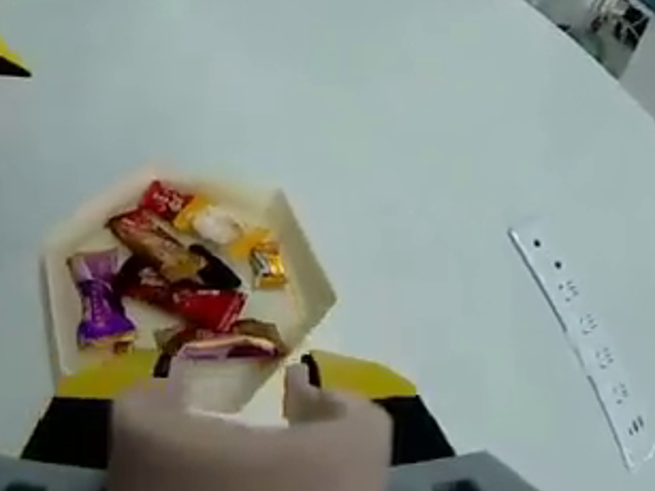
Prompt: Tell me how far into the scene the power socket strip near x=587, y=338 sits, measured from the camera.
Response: 402 mm.

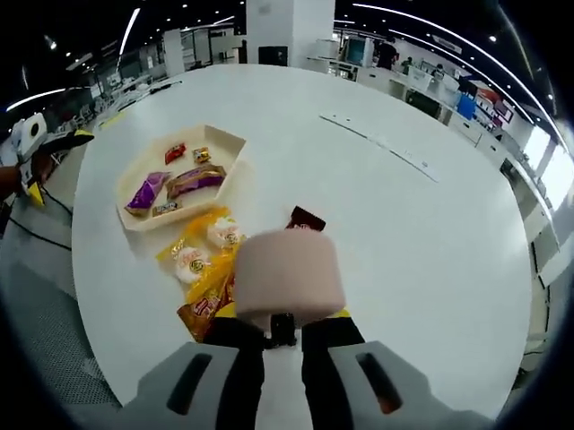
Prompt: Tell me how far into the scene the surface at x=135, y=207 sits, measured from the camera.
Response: 193 mm.

